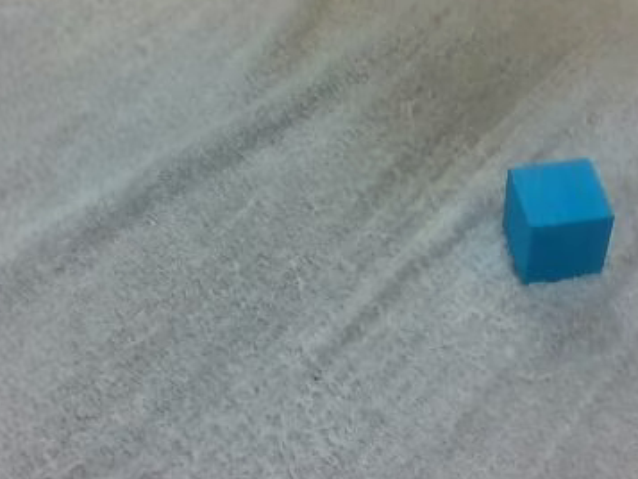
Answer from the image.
The estimated depth of the spot at pixel (460,67) from the camera is 595 millimetres.
The estimated depth of the spot at pixel (58,16) from the camera is 619 millimetres.
The estimated depth of the spot at pixel (215,167) from the camera is 547 millimetres.
